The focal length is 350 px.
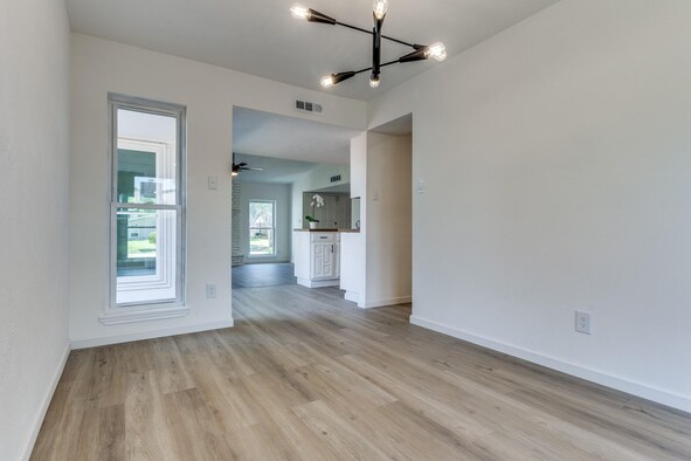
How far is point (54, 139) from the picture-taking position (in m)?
2.13

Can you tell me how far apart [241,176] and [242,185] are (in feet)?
2.99

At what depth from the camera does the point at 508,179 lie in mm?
2724

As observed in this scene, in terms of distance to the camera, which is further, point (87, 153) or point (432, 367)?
point (87, 153)

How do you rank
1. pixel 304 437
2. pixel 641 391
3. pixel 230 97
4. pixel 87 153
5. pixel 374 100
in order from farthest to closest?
1. pixel 374 100
2. pixel 230 97
3. pixel 87 153
4. pixel 641 391
5. pixel 304 437

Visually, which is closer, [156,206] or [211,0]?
[211,0]

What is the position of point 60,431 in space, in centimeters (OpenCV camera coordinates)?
(-133, 94, 169)

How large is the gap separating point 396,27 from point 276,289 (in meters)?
4.17

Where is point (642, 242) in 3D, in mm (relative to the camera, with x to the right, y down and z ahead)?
(1713, 71, 1992)

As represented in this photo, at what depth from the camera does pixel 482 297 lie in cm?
291

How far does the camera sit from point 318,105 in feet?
13.1

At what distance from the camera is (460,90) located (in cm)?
313

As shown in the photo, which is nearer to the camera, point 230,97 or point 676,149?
point 676,149

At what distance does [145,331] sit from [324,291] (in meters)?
2.73

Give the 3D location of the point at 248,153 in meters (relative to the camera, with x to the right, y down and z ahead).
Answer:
(-1.73, -1.37, 6.36)

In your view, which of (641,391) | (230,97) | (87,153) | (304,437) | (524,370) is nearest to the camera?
(304,437)

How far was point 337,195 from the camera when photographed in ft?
34.7

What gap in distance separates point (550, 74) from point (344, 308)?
3122 mm

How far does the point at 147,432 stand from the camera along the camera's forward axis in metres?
1.67

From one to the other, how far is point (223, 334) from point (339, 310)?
139cm

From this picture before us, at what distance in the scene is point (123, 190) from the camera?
124 inches

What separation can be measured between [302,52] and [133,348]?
2853 mm

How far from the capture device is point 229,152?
11.5 feet
